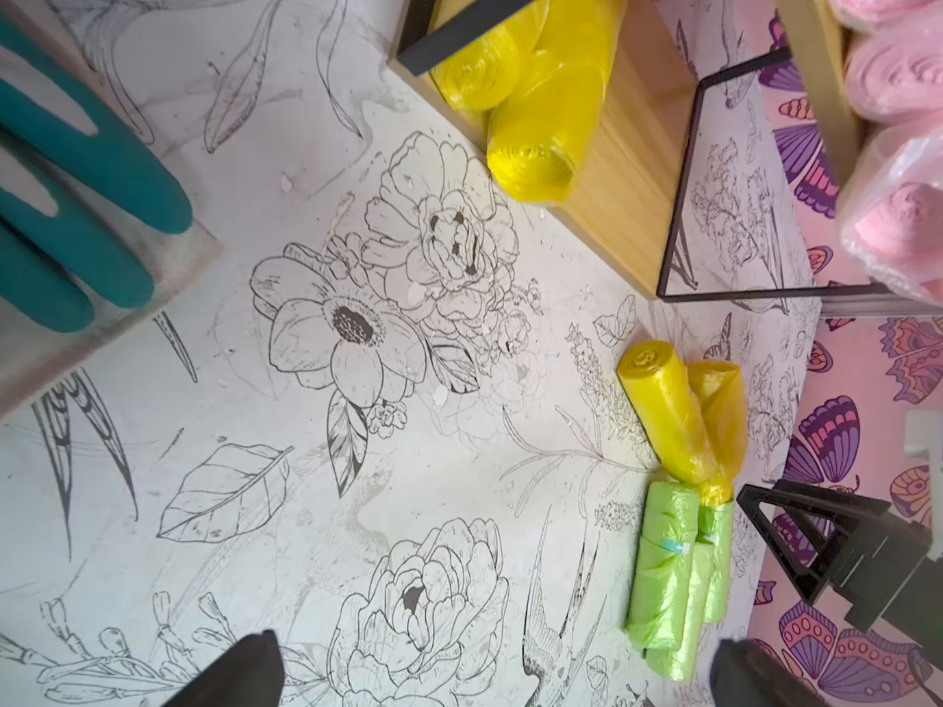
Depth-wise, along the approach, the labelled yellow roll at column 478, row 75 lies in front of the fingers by 20.3 centimetres.
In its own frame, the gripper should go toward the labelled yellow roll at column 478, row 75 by 1.0 centimetres to the left and 12.0 centimetres up.
